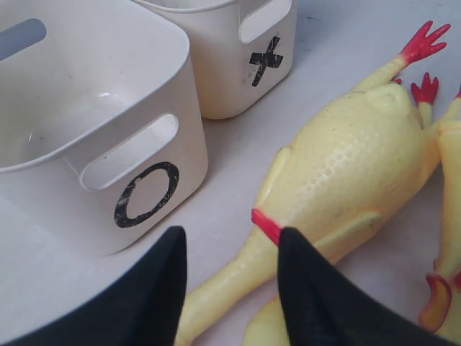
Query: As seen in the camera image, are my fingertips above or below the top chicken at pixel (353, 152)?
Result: The fingertips appear below the top chicken at pixel (353, 152) in the camera image.
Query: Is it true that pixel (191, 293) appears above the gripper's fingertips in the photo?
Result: No.
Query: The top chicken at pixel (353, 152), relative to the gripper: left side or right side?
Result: Pretty sure it's right.
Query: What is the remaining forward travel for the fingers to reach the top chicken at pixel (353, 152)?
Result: I'd say 100 millimetres.
